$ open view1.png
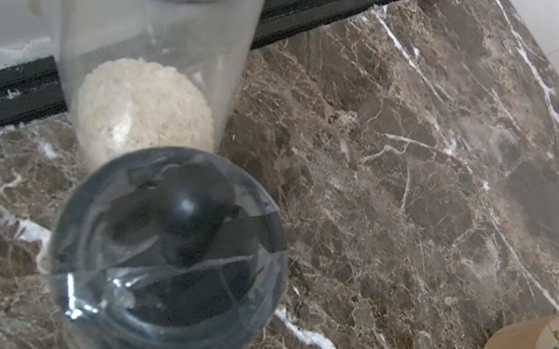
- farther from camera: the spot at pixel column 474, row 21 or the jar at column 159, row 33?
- The spot at pixel column 474, row 21.
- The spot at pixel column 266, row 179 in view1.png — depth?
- 261 mm.
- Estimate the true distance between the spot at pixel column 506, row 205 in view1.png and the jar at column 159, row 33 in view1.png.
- 299 mm.
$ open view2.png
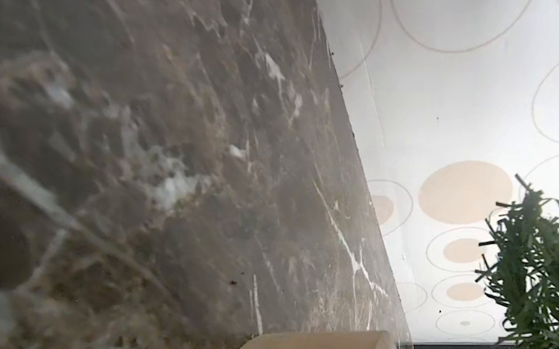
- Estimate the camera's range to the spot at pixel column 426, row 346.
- 734 mm.
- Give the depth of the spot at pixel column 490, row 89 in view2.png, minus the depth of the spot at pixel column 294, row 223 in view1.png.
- 82 mm.
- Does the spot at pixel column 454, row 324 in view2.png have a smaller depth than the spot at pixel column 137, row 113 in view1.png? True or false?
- False.
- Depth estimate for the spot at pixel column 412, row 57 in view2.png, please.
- 332 mm.
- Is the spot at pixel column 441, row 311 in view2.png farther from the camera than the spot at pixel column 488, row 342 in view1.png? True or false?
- True.
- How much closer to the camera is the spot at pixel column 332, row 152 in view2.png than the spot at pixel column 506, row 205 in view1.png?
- 47 mm.
